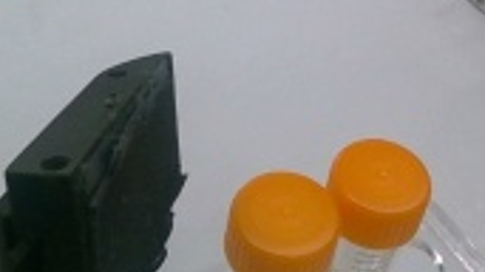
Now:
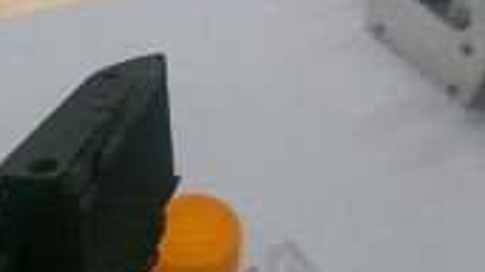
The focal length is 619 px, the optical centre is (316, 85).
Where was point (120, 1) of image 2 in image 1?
out of view
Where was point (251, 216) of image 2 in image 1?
hidden
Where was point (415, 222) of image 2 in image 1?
out of view
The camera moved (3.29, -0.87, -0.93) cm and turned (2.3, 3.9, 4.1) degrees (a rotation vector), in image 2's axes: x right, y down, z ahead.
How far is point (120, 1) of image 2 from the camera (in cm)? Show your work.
Match in image 1: out of view, so can't triangulate
Depth ≈ 42.2 cm
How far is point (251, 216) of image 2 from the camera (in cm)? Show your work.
Match in image 1: hidden, so can't triangulate
Depth ≈ 29.3 cm
